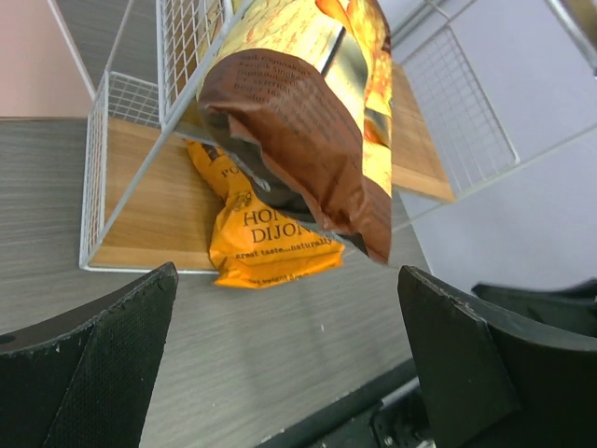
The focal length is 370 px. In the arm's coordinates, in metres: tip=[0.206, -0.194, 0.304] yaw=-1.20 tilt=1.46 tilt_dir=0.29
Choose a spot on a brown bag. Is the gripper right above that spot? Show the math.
Brown bag: pixel (298, 131)
Going straight down, the gripper lands at: (109, 374)
Gap right in the image: about -0.023 m (measured parallel to the ground, though from here the point appears right of the landing spot)
Gap up in the image: about 0.036 m
Image right, in the arm's axes = (cos(yaw), sin(yaw)) = (cos(-1.20), sin(-1.20)) = (0.362, -0.932)
Image up, in the arm's axes = (-sin(yaw), cos(yaw)) = (0.932, 0.362)
Move = gap right * image right + gap up * image up = -0.023 * (0.362, -0.932) + 0.036 * (0.932, 0.362) = (0.025, 0.034) m
Goal = tip + move = (0.206, -0.194) + (0.025, 0.034) = (0.231, -0.160) m
Distance to move = sqrt(0.025^2 + 0.034^2) = 0.042 m
Lined up (within 0.02 m)? 0.042 >= 0.02, so no
